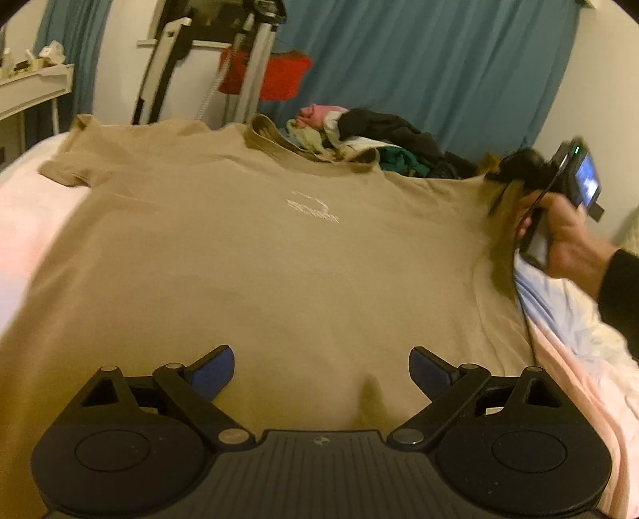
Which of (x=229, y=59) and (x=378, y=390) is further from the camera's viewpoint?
(x=229, y=59)

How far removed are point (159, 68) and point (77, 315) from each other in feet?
3.333

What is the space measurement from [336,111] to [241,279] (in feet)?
3.606

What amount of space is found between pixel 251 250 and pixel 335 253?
0.080 meters

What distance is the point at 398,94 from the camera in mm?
1259

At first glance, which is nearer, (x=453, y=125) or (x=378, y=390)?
(x=378, y=390)

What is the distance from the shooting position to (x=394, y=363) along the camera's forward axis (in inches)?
7.76

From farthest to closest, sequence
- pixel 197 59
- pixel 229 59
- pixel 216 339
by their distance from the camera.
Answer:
pixel 197 59
pixel 229 59
pixel 216 339

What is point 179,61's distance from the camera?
103.2 centimetres

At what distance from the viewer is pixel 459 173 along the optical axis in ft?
5.008

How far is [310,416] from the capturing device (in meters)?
0.150

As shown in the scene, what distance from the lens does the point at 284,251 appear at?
0.812ft

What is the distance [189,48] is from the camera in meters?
0.995

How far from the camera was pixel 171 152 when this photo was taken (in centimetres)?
31.4

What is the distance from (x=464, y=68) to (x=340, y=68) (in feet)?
2.250

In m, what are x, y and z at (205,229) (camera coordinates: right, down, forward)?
(-0.096, -0.038, 0.228)

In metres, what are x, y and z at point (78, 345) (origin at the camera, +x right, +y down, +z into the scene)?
(-0.139, 0.040, 0.123)

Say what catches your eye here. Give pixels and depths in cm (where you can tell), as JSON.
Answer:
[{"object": "tan short-sleeved T-shirt", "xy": [256, 256], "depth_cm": 22.9}, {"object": "pink bed", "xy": [24, 224]}]
